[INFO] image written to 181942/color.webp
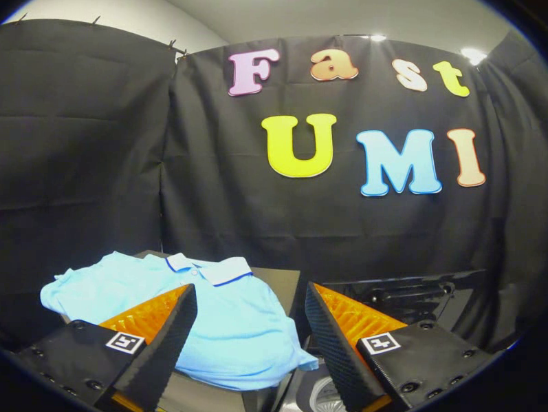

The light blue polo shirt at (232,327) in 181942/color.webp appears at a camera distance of 21.4 cm.
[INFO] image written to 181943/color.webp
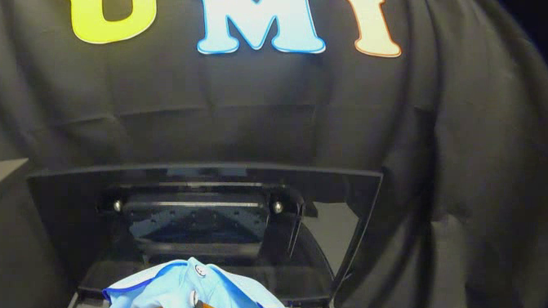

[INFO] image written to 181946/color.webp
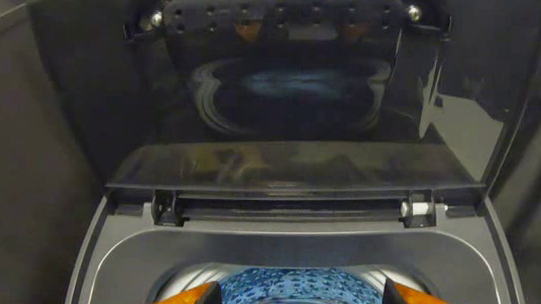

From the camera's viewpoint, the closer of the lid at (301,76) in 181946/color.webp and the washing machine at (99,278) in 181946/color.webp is the lid.
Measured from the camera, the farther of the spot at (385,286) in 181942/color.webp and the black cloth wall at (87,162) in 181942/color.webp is the black cloth wall at (87,162) in 181942/color.webp.
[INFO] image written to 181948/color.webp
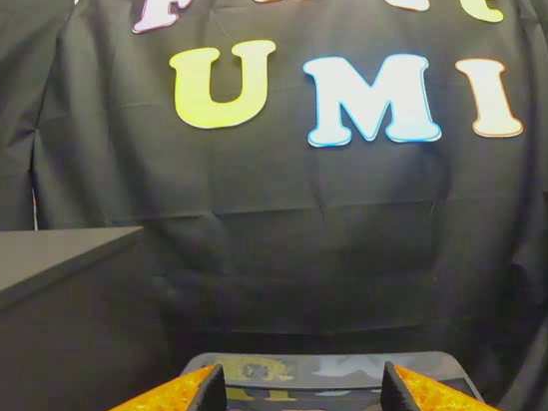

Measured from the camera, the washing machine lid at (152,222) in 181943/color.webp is 24.0 cm away.
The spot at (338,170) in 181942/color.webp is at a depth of 88.9 cm.
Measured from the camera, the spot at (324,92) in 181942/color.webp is 89.8 cm away.
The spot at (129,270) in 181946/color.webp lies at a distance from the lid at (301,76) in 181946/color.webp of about 26.5 cm.
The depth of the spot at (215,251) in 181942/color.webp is 97.4 cm.
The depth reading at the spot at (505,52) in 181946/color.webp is 17.9 cm.
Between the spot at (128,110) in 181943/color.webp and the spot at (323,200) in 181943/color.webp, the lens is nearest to the spot at (323,200) in 181943/color.webp.
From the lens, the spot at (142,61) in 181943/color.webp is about 68.0 cm away.
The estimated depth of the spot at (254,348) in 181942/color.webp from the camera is 18.5 cm.
